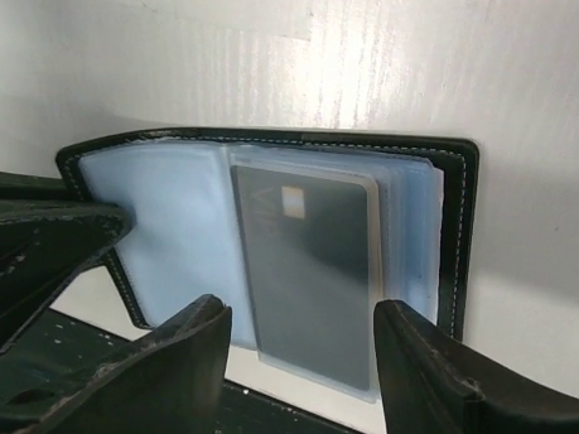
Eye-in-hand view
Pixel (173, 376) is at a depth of 0.087 m.
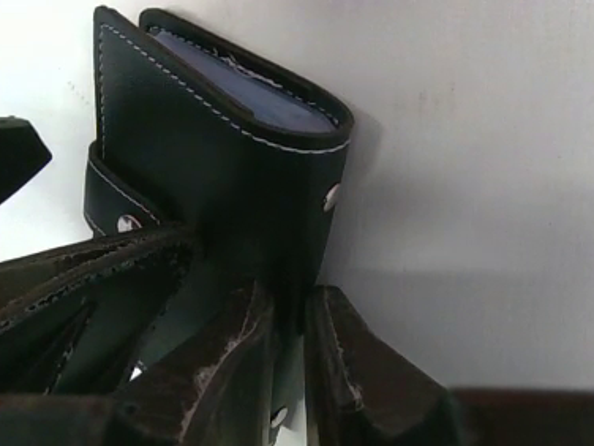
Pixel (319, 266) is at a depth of 0.142 m.
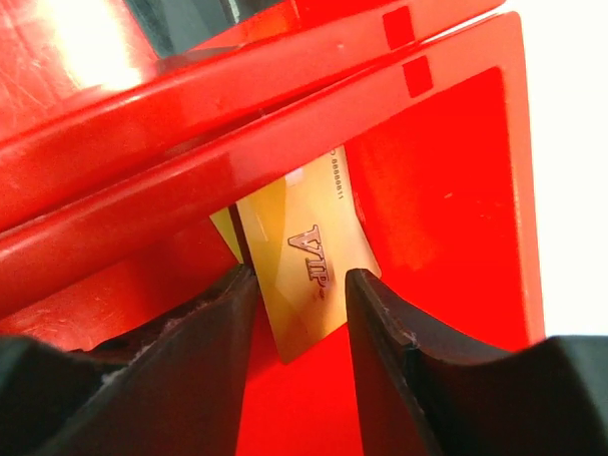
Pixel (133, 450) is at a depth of 0.054 m.
